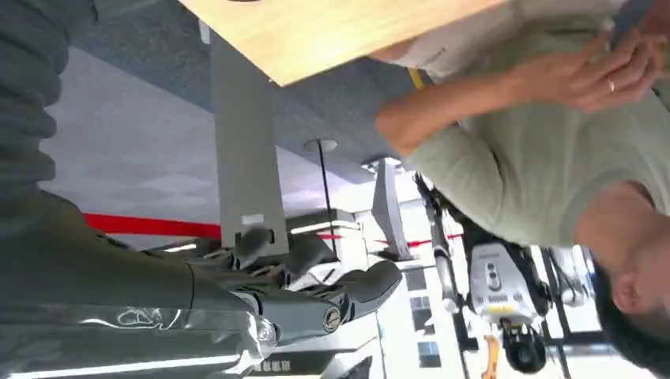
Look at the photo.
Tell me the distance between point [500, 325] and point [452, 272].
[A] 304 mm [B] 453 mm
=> A
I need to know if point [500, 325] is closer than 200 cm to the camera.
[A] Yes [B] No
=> A
